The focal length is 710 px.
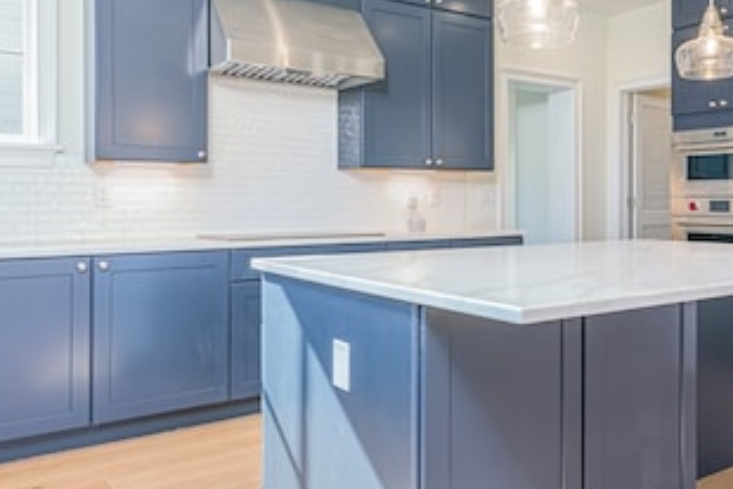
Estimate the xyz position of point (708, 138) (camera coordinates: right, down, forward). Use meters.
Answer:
(2.20, -0.68, 4.29)

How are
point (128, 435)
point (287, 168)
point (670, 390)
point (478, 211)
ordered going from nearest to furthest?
point (670, 390) < point (128, 435) < point (287, 168) < point (478, 211)

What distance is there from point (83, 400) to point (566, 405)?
7.47 feet

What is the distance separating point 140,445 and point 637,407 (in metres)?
2.29

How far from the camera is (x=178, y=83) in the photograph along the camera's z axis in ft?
12.4

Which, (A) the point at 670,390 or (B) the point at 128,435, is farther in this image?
(B) the point at 128,435

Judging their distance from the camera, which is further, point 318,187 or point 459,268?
point 318,187

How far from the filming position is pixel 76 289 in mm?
3281

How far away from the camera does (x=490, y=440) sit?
174 centimetres

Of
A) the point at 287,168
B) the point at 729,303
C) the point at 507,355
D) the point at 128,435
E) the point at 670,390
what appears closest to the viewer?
the point at 507,355

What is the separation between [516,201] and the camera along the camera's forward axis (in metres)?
6.45

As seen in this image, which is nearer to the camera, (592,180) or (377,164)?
(377,164)

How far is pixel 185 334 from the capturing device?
11.6 ft

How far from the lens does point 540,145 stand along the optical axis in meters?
6.21

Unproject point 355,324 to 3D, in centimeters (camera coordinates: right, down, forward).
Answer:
(-2, 20, 186)

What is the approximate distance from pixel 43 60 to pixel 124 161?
61 centimetres

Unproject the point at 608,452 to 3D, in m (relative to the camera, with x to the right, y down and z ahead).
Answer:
(0.69, 0.58, 1.98)

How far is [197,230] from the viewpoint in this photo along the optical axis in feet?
13.5

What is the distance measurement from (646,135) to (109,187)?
417cm

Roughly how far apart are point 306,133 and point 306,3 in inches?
30.4

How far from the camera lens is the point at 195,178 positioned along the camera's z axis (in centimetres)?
405

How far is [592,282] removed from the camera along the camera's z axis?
1.65 m

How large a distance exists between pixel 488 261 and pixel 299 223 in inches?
92.1
